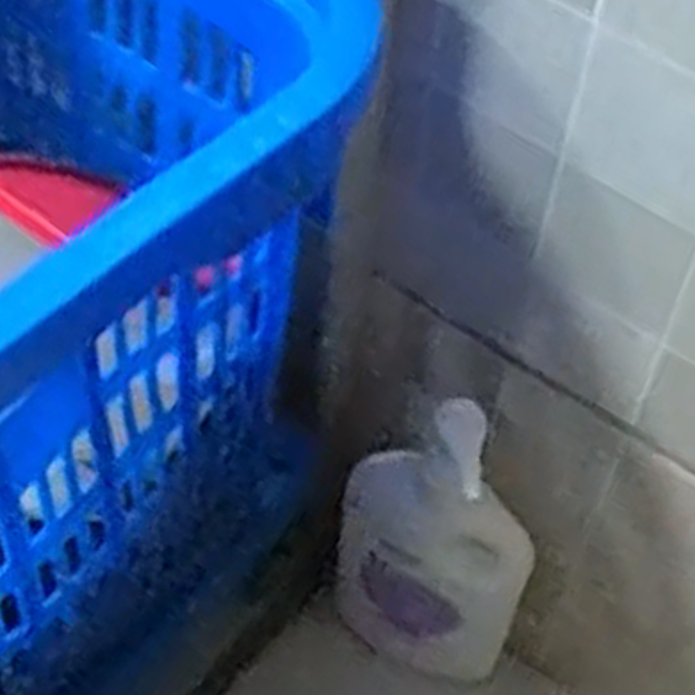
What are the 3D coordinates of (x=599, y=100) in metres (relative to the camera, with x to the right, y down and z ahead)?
(0.108, -0.106, 0.613)

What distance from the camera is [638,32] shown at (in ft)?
1.900

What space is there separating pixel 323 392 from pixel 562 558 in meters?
0.179

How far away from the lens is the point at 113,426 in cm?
58.4

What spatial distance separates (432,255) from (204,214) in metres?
0.278

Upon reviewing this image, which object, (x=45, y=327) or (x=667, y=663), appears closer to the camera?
(x=45, y=327)

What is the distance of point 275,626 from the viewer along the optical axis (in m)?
0.924

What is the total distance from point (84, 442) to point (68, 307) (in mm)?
113

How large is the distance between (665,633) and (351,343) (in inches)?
10.12

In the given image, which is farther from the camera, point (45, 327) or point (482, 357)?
point (482, 357)

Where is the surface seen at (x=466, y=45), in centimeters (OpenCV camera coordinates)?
(5.3, -13.5, 64.5)

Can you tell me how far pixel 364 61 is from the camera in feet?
1.752

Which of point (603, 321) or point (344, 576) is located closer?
point (603, 321)

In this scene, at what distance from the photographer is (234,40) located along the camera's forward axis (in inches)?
24.78

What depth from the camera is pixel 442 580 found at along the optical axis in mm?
850

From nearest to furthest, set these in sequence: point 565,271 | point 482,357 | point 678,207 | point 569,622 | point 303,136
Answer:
point 303,136
point 678,207
point 565,271
point 482,357
point 569,622

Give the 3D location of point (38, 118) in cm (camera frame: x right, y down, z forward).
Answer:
(-15.1, -11.2, 71.6)

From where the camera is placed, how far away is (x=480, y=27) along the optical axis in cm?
63.3

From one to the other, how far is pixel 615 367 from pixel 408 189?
0.465ft

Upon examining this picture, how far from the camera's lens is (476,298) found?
0.762 m

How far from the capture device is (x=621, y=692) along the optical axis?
904 mm

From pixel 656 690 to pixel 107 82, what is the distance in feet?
1.624

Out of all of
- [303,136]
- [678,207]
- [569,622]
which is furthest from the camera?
[569,622]
